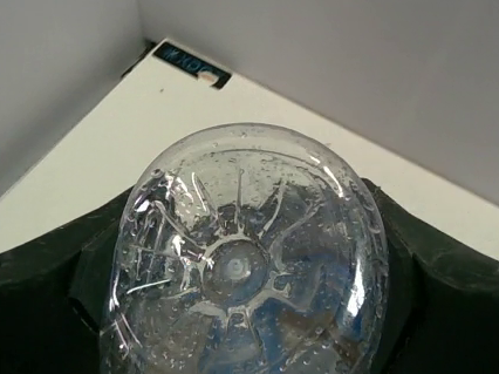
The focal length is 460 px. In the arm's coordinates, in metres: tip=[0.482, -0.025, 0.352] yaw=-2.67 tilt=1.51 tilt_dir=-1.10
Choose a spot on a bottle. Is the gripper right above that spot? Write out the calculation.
Bottle: pixel (248, 281)
Going straight down, the gripper lands at: (216, 366)
Gap right in the picture ≈ -0.004 m
Gap up in the picture ≈ -0.037 m (measured in the arm's xy plane; from this camera angle, the point appears above the landing spot)
Picture right, in the arm's axes = (cos(yaw), sin(yaw)) = (cos(-2.67), sin(-2.67)) = (-0.891, -0.454)
Picture up, in the arm's axes = (-sin(yaw), cos(yaw)) = (0.454, -0.891)
Move = gap right × picture right + gap up × picture up = -0.004 × (-0.891, -0.454) + (-0.037) × (0.454, -0.891) = (-0.013, 0.035) m
Target = tip + move = (0.482, -0.025) + (-0.013, 0.035) = (0.469, 0.010) m
Length of the move = √((-0.013)² + 0.035²) = 0.037 m
Lined up (within 0.02 m)? 0.037 ≥ 0.02, so no
